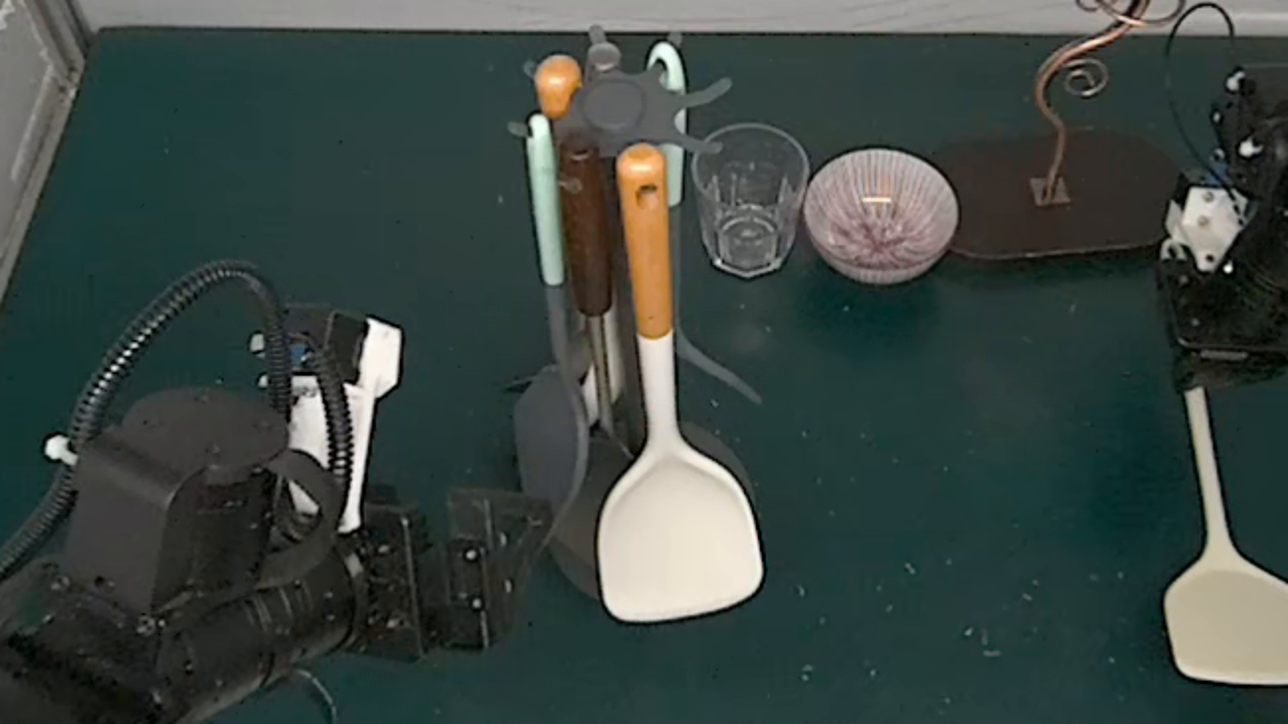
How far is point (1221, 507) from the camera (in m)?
0.922
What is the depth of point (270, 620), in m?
0.560
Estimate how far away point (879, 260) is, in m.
1.080
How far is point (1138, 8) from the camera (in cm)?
96.0
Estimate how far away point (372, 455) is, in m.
0.612
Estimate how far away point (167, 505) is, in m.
0.483
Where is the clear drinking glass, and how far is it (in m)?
(746, 175), 1.085 m
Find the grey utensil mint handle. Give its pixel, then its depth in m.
(551, 400), 0.885 m
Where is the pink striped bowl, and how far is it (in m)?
(881, 214), 1.101 m
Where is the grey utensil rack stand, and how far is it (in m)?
(624, 109), 0.648 m
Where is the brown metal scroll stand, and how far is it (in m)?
(1051, 192), 1.111 m
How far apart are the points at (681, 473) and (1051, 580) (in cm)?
29.0
